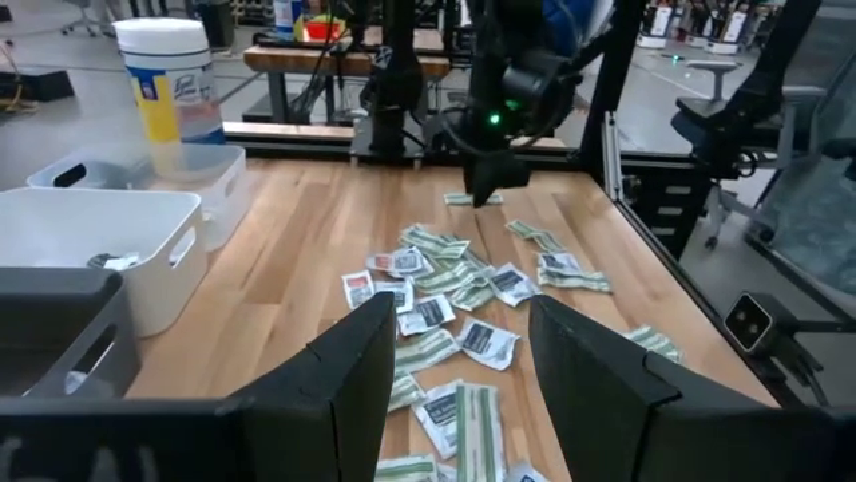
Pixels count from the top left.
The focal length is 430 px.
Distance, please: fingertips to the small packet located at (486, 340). 30.7 cm.
